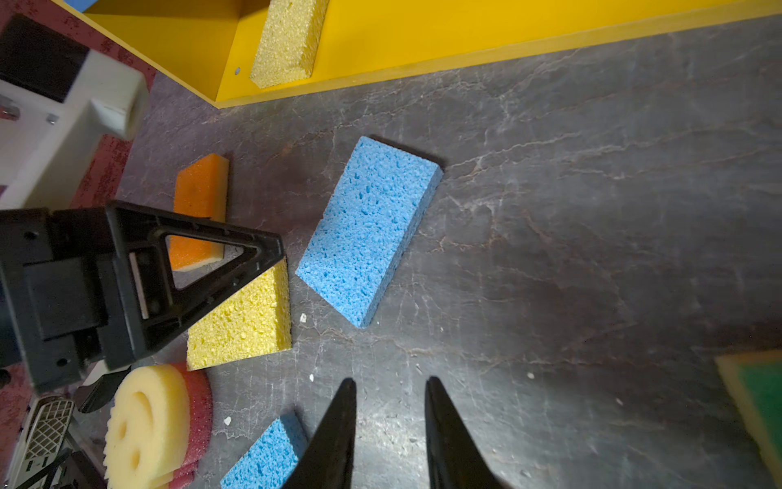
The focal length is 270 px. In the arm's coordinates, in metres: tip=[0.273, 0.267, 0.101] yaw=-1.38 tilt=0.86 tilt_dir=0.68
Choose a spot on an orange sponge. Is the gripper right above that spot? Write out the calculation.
Orange sponge: at (202, 180)
Where the gripper would land: (455, 362)
Gap right in the image ≈ -0.267 m
Gap up in the image ≈ 0.163 m
Image right, in the arm's axes = (cos(yaw), sin(yaw)) = (cos(-1.38), sin(-1.38)) = (0.190, -0.982)
Image up, in the arm's axes = (-sin(yaw), cos(yaw)) = (0.982, 0.190)
Move = gap right * image right + gap up * image up = -0.267 * (0.190, -0.982) + 0.163 * (0.982, 0.190) = (0.109, 0.293) m
New position = tip + move = (0.273, 0.267) + (0.109, 0.293) = (0.382, 0.560) m
Distance to move = sqrt(0.109^2 + 0.293^2) = 0.313 m
Lined up (within 0.02 m)? 0.313 >= 0.02, so no
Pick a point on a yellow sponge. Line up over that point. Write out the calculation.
Yellow sponge: at (294, 17)
Where the gripper would land: (455, 362)
Gap right in the image ≈ -0.135 m
Gap up in the image ≈ 0.298 m
Image right, in the arm's axes = (cos(yaw), sin(yaw)) = (cos(-1.38), sin(-1.38)) = (0.190, -0.982)
Image up, in the arm's axes = (-sin(yaw), cos(yaw)) = (0.982, 0.190)
Move = gap right * image right + gap up * image up = -0.135 * (0.190, -0.982) + 0.298 * (0.982, 0.190) = (0.267, 0.189) m
New position = tip + move = (0.273, 0.267) + (0.267, 0.189) = (0.540, 0.456) m
Distance to move = sqrt(0.267^2 + 0.189^2) = 0.327 m
Lined up before the move (within 0.02 m)? 0.327 >= 0.02, so no
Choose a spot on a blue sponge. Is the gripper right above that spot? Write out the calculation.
Blue sponge: at (387, 186)
Where the gripper would land: (455, 362)
Gap right in the image ≈ -0.039 m
Gap up in the image ≈ 0.113 m
Image right, in the arm's axes = (cos(yaw), sin(yaw)) = (cos(-1.38), sin(-1.38)) = (0.190, -0.982)
Image up, in the arm's axes = (-sin(yaw), cos(yaw)) = (0.982, 0.190)
Move = gap right * image right + gap up * image up = -0.039 * (0.190, -0.982) + 0.113 * (0.982, 0.190) = (0.104, 0.060) m
New position = tip + move = (0.273, 0.267) + (0.104, 0.060) = (0.377, 0.327) m
Distance to move = sqrt(0.104^2 + 0.060^2) = 0.120 m
Lined up (within 0.02 m)? 0.120 >= 0.02, so no
